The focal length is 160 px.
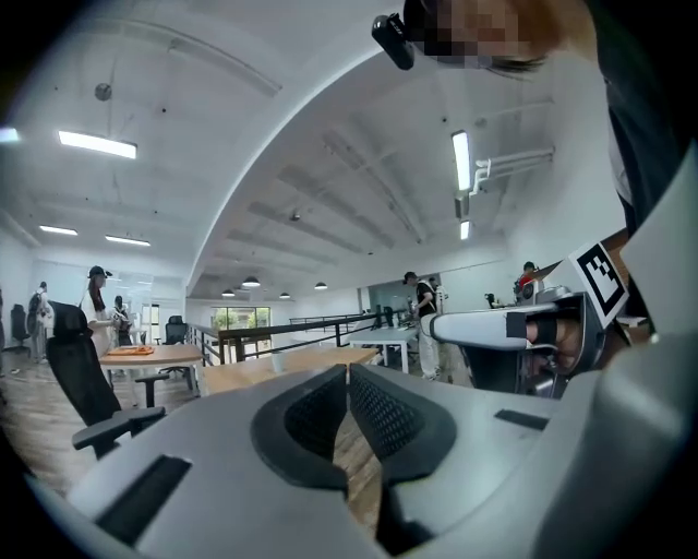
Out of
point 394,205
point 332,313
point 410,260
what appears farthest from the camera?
point 332,313

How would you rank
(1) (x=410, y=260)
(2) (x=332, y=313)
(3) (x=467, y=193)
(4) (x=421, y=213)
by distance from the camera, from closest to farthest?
(3) (x=467, y=193), (4) (x=421, y=213), (1) (x=410, y=260), (2) (x=332, y=313)

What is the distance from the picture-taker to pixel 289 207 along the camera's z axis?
3.924 meters

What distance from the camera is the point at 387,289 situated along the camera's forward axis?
725.8cm

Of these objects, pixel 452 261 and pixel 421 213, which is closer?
pixel 421 213

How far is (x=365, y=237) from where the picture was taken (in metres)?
6.262

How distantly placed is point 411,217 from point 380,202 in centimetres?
105.7

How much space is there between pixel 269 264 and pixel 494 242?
29.678ft

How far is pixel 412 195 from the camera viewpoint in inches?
139.60

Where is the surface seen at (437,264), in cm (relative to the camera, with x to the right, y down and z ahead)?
(337.8, -57.4, 580.4)

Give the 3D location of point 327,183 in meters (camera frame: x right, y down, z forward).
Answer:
(-0.446, -2.026, 3.179)

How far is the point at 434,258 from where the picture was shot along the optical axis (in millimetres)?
5885

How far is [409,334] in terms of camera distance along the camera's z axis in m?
2.084

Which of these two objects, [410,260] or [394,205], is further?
[410,260]

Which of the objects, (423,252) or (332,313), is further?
(332,313)

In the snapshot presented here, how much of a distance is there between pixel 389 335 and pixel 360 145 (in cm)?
291.8

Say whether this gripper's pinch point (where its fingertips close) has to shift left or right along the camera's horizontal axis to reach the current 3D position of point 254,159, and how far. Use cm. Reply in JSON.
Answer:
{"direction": "left", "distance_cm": 69.2}

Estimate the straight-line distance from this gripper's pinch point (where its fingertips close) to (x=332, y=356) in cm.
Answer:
144.3

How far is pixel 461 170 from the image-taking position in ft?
6.244

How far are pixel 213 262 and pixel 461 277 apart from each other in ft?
31.700

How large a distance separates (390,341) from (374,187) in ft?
9.111

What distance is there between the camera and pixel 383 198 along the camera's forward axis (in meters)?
3.338

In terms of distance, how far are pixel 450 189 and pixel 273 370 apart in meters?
4.581

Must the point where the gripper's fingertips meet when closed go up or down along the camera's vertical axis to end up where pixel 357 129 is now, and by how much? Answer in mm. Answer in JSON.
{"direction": "up", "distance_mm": 2241}

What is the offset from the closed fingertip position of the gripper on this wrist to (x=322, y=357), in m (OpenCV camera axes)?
(-0.243, 0.636, 1.262)

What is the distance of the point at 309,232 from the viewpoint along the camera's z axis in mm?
5056

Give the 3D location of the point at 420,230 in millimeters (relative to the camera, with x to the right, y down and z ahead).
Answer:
(2424, -1661, 5210)
